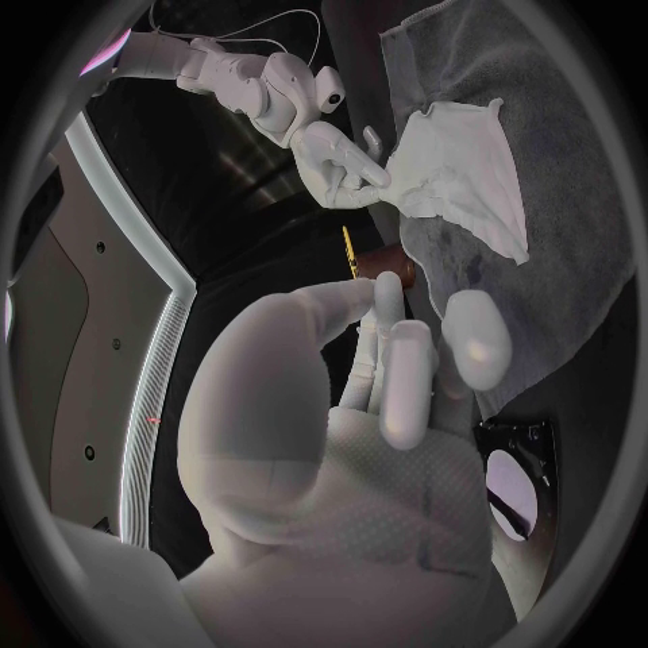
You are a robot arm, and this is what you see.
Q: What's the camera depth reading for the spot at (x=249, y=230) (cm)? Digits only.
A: 115.1
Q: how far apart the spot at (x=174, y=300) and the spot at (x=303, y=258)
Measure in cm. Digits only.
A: 116.7
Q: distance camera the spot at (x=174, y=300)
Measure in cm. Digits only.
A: 123.3
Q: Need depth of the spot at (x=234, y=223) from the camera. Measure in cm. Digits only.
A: 110.6
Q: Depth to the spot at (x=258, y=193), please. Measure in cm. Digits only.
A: 98.6
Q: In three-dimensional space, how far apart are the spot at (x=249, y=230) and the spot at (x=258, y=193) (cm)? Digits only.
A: 23.8
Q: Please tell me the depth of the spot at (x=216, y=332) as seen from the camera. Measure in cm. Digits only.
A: 107.8
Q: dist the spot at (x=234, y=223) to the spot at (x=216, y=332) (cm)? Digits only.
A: 61.0
